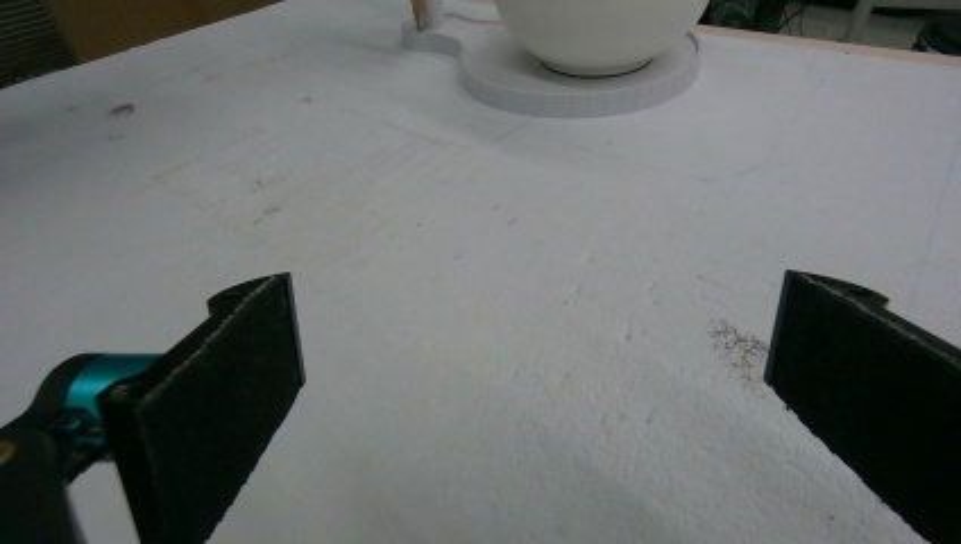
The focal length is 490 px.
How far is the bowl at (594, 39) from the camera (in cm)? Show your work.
Physical span ~ 10.0 cm
Edge pixels: (513, 38), (681, 38)
Apparent span = 681 - 513 = 168 px
Depth = focal length * physical span / apparent span = 490 * 10.0 / 168 = 29.2 cm
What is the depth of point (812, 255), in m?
0.19
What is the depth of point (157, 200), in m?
0.28
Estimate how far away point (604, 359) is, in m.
0.17
